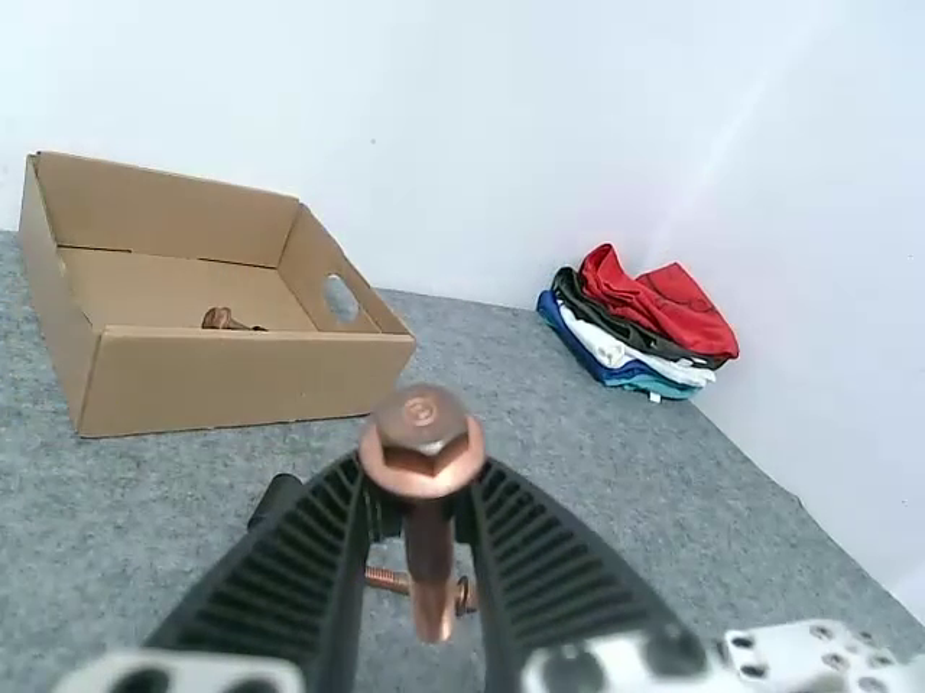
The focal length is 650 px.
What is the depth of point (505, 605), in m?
0.088
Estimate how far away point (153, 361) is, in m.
0.319
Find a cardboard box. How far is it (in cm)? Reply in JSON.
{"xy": [218, 378], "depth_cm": 35.0}
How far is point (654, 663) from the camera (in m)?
0.075
